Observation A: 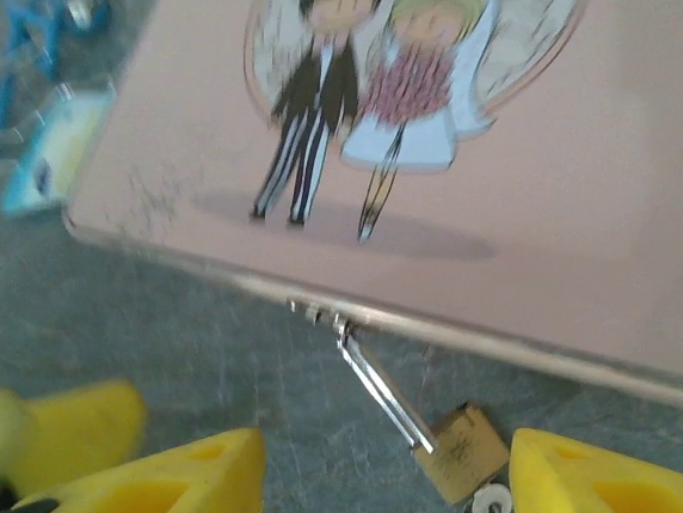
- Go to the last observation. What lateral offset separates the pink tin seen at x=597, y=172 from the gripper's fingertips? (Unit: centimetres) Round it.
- 5 centimetres right
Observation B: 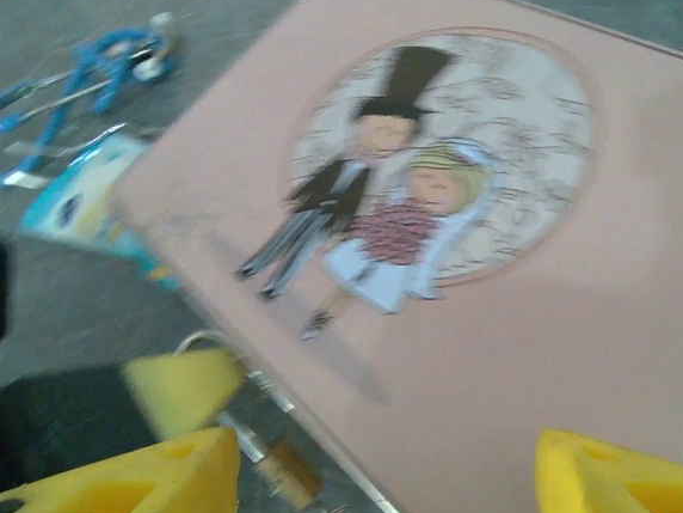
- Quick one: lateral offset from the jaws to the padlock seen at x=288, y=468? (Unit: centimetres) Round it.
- 4 centimetres left
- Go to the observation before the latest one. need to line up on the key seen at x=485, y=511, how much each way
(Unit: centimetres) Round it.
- 4 centimetres right and 8 centimetres down
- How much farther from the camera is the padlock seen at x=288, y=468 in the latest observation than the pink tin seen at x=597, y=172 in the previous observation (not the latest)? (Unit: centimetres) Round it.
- 7 centimetres
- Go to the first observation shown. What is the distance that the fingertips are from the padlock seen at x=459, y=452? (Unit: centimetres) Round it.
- 9 centimetres
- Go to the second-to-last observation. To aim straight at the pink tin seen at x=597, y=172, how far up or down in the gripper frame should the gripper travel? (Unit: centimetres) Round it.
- 5 centimetres up
